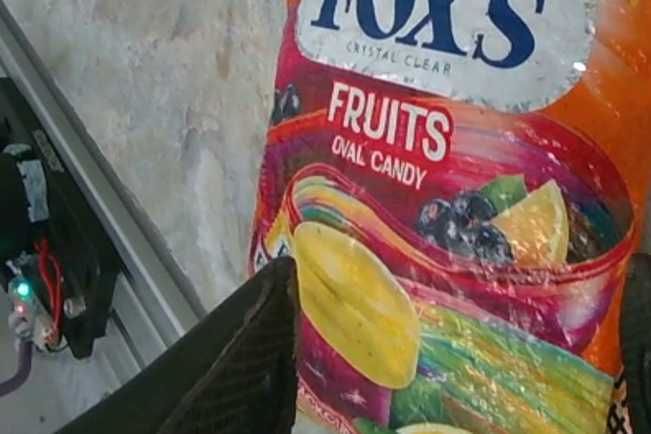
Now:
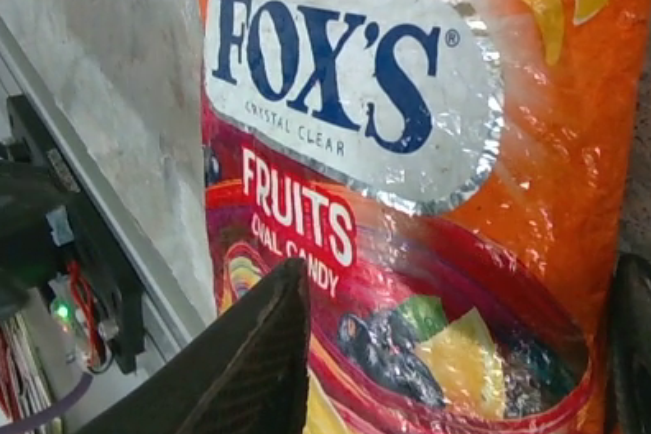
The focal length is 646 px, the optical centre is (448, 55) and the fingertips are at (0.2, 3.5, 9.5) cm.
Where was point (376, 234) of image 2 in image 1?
[472, 131]
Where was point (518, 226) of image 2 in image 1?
[595, 116]
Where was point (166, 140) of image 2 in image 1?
[196, 111]
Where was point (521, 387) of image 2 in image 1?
[582, 239]
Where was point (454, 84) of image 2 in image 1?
[557, 18]
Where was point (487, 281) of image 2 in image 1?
[565, 158]
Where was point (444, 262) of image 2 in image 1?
[530, 147]
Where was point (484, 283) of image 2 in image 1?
[562, 160]
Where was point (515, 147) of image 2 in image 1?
[600, 61]
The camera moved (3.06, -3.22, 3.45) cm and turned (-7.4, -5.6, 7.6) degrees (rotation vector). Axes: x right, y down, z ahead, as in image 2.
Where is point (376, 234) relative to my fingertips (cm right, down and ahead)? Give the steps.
Same point in image 1: (472, 131)
Lens distortion: small
Without the rotation = (472, 131) rotated by (7.4, 5.6, -7.6) degrees = (540, 40)
Shift in y = 40 - 234 = -194 px
Pixels from centre = 40 - 55 = -15 px
Depth = (focal length * move down - pixels from centre * move ahead) / shift = (646 * (-3.22) - (-15) * 3.45) / (-194) = (-2080.12 - (-51.75)) / (-194) = -2028.37 / (-194) = 10.5 cm
Right of the camera = (x - centre x) * depth / focal length = (376 - 448) * 10.5 / 646 = -1.2 cm
Down from the camera = (y - centre y) * depth / focal length = (234 - 55) * 10.5 / 646 = 2.9 cm
Offset = (right, down, depth) - fingertips = (-1.2, 2.9, 10.5) - (0.2, 3.5, 9.5) = (-1.4, -0.6, 1.0) cm
Would closing now pinch that exact spot? maybe
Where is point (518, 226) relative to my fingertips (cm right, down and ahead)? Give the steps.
Same point in image 1: (595, 116)
Lens distortion: small
Without the rotation = (595, 116) rotated by (7.4, 5.6, -7.6) degrees = (664, 8)
Shift in y = 8 - 226 = -218 px
Pixels from centre = 8 - 55 = -47 px
Depth = (focal length * move down - pixels from centre * move ahead) / shift = (646 * (-3.22) - (-47) * 3.45) / (-218) = (-2080.12 - (-162.15)) / (-218) = -1917.97 / (-218) = 8.8 cm
Right of the camera = (x - centre x) * depth / focal length = (518 - 448) * 8.8 / 646 = 1.0 cm
Down from the camera = (y - centre y) * depth / focal length = (226 - 55) * 8.8 / 646 = 2.3 cm
Offset = (right, down, depth) - fingertips = (1.0, 2.3, 8.8) - (0.2, 3.5, 9.5) = (0.8, -1.2, -0.7) cm
Would closing now pinch that exact spot? maybe
